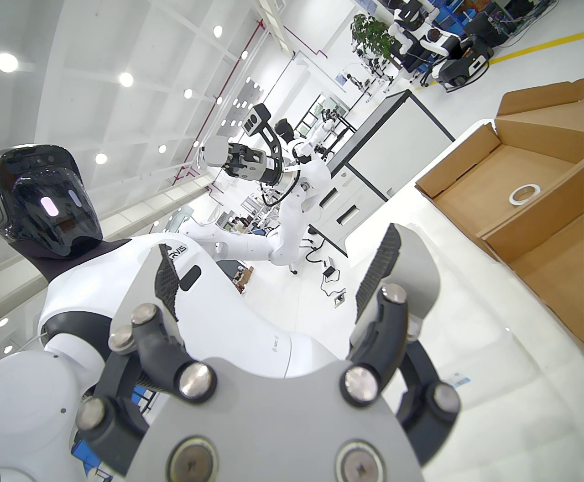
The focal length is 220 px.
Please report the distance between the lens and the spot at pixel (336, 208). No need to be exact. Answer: 108 centimeters
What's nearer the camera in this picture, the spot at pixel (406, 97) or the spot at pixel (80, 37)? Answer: The spot at pixel (406, 97)
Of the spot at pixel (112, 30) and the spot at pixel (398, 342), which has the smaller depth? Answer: The spot at pixel (398, 342)
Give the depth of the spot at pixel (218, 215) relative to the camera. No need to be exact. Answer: 576 centimeters
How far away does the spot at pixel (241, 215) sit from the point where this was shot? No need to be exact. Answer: 547 centimeters
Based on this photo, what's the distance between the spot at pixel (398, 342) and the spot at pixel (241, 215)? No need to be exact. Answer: 553 centimeters
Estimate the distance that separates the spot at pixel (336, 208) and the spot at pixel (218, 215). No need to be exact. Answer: 507 centimeters
